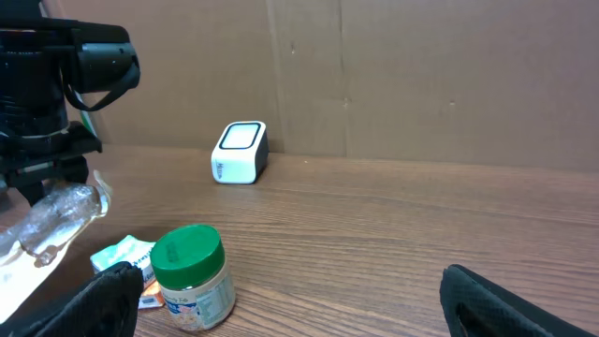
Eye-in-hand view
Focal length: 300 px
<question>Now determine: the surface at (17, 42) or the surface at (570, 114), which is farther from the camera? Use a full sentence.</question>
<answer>Comparing how far the surface at (17, 42) and the surface at (570, 114) are from the camera, the farther is the surface at (570, 114).</answer>
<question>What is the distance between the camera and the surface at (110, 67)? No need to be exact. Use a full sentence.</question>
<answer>In camera coordinates, the surface at (110, 67) has a depth of 30 cm.</answer>
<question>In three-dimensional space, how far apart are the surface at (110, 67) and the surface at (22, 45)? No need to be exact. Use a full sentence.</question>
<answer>The real-world distance between the surface at (110, 67) and the surface at (22, 45) is approximately 7 cm.</answer>
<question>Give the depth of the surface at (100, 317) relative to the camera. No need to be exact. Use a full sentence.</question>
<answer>The estimated depth of the surface at (100, 317) from the camera is 8 cm.</answer>
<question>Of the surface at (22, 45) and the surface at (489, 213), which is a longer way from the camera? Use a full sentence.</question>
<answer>Of the pair the surface at (22, 45) and the surface at (489, 213), the one farther out is the surface at (489, 213).</answer>
